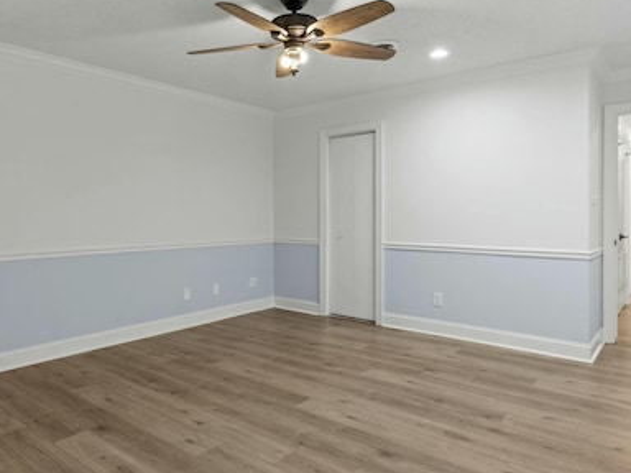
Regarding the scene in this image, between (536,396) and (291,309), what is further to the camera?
(291,309)

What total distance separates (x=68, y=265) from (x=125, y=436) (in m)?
1.91

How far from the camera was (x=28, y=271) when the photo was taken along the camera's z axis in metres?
3.61

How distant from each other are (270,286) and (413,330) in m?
1.88

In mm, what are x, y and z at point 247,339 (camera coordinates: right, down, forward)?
(-665, 971, 4603)

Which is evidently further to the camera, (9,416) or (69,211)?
(69,211)

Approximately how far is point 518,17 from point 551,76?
43.6 inches

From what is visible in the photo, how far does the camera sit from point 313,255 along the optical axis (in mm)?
5824

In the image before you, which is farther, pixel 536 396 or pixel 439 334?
pixel 439 334

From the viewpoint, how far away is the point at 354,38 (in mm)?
3654

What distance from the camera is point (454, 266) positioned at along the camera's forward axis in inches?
191

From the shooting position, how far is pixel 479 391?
3.46 metres

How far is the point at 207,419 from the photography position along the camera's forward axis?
2.80 m

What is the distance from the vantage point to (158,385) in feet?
10.9

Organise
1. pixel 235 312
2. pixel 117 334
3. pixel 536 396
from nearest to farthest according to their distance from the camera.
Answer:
pixel 536 396, pixel 117 334, pixel 235 312

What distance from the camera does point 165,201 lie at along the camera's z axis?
474 cm

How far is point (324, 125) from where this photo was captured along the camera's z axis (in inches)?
222

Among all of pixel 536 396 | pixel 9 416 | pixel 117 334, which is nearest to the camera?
pixel 9 416

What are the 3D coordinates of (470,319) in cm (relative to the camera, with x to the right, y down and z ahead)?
(140, 76, 477)

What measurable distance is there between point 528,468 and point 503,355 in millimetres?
1972

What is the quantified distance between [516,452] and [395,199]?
2958mm

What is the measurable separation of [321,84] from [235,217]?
70.6 inches

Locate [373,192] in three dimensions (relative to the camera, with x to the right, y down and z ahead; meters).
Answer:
(0.60, -0.47, 5.36)
